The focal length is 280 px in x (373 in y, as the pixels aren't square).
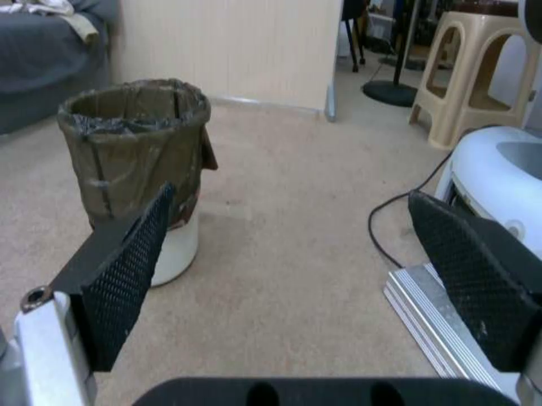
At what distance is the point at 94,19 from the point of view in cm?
125.4

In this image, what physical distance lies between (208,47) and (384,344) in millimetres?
1305

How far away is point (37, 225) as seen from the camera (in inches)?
24.66

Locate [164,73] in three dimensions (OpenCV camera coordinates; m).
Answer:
(-0.580, -0.514, 1.463)

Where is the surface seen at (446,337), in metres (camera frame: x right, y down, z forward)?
(0.286, 0.168, 0.444)

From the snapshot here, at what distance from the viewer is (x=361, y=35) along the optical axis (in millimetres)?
3244

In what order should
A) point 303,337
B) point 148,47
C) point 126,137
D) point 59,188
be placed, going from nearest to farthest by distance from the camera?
1. point 126,137
2. point 303,337
3. point 59,188
4. point 148,47

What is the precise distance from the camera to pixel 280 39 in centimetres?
134.9

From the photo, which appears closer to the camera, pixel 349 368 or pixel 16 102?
pixel 349 368

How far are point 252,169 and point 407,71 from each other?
2.344 meters

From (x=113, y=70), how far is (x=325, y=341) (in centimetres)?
154.7

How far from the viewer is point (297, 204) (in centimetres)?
77.9

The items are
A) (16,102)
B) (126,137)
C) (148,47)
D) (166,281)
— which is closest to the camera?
(126,137)

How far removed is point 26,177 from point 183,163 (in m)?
0.610

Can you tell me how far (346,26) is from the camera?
225.3cm

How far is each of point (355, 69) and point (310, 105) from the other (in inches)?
43.53

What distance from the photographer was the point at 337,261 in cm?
61.4

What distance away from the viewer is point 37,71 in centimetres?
100.8

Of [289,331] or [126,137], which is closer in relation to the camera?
[126,137]

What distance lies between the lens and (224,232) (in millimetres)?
661

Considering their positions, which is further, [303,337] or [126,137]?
[303,337]

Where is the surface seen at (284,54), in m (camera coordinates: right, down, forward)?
(0.060, -0.551, 1.373)

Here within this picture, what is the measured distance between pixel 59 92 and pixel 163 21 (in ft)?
1.742
